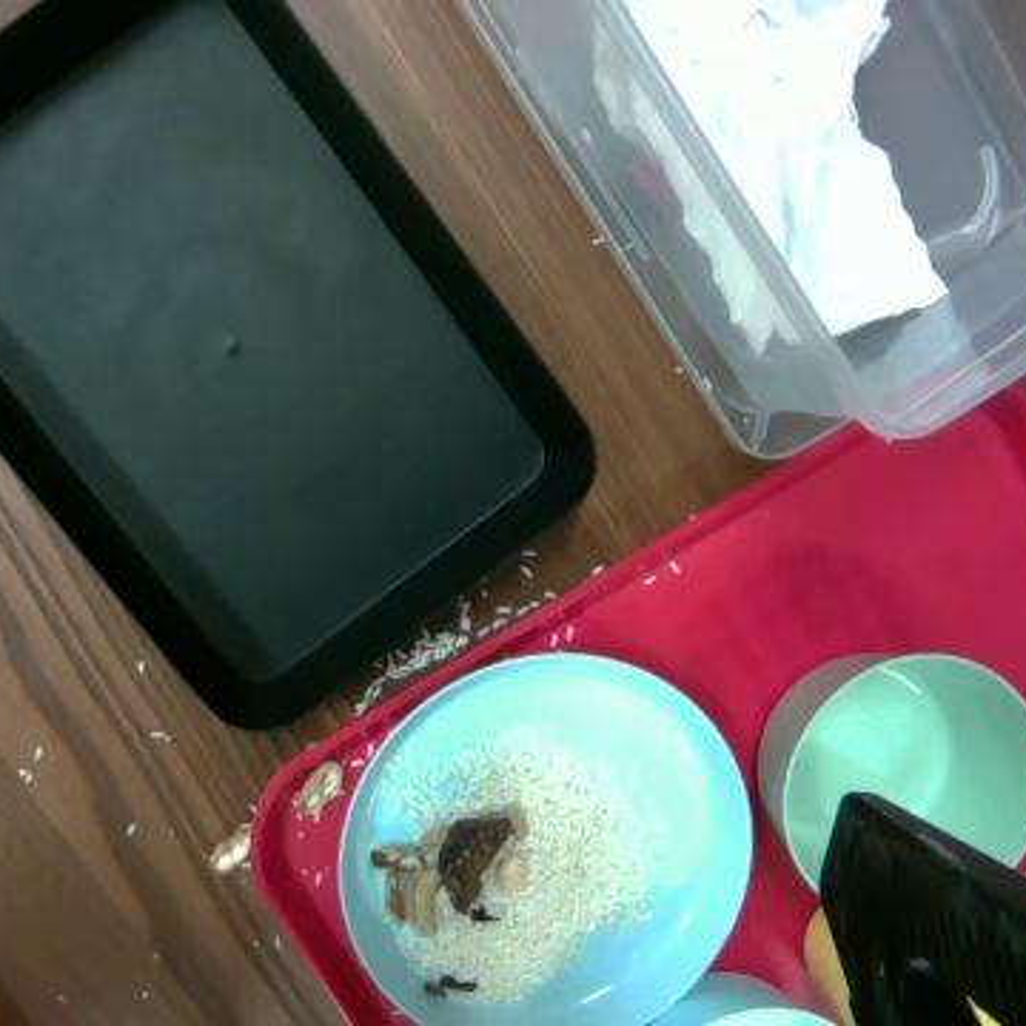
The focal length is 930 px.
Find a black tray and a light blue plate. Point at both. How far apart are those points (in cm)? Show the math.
Black tray: at (138, 232), depth ≈ 38.9 cm
Light blue plate: at (599, 711), depth ≈ 41.8 cm
Difference across the image ≈ 28.9 cm
Depth difference = 41.8 - 38.9 = 2.9 cm
Straight-line distance = √(difference across the image² + depth difference²) = √(28.9² + 2.9²) = 29.0 cm
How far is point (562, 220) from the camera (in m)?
0.403
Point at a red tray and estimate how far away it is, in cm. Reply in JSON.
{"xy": [910, 545], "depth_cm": 43.3}
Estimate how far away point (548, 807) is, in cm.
42.1
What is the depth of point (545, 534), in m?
0.416
